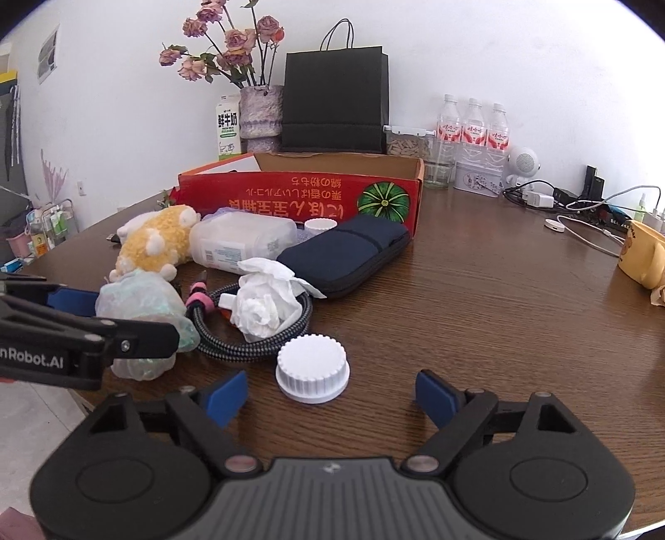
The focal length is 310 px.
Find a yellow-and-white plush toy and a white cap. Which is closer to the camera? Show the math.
Yellow-and-white plush toy: pixel (154, 245), depth ≈ 23.5 cm
White cap: pixel (311, 368), depth ≈ 16.2 cm
Depths: 16.2 < 23.5
Closer: white cap
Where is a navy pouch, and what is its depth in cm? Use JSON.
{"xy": [349, 254], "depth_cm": 25.3}
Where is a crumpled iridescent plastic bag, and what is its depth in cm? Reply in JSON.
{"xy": [141, 300], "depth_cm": 14.6}
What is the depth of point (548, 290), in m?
0.263
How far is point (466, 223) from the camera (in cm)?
42.1
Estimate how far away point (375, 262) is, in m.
0.263
